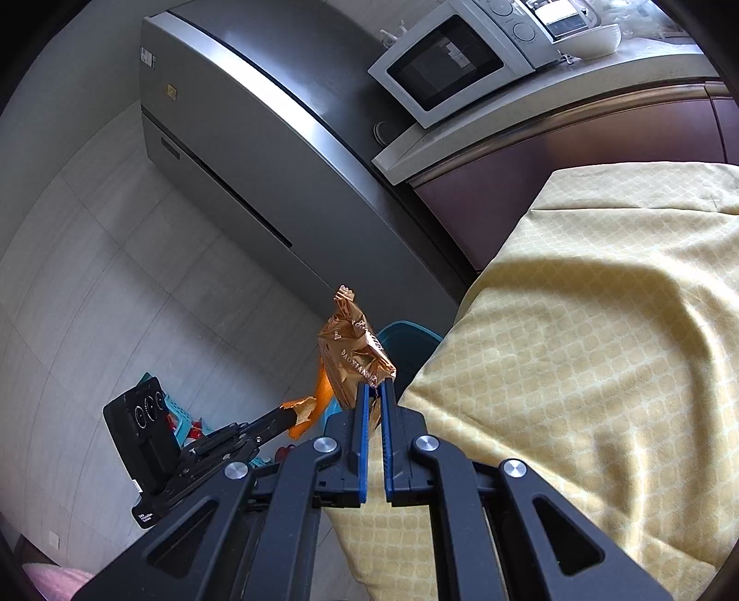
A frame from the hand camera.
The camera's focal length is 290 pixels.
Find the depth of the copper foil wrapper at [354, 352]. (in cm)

From the viewpoint of this photo, the copper foil wrapper at [354, 352] is 15 cm away.

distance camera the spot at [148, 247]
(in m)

The range from the camera to the spot at [148, 247] is 1.04 m.

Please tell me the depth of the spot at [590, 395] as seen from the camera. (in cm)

Along the camera's viewing axis, the spot at [590, 395] is 12 cm out.

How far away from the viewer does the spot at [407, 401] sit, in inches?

The distance between the lens and the spot at [407, 401] is 9 in.

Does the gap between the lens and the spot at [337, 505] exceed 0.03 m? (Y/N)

Y

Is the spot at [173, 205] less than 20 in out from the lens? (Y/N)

N

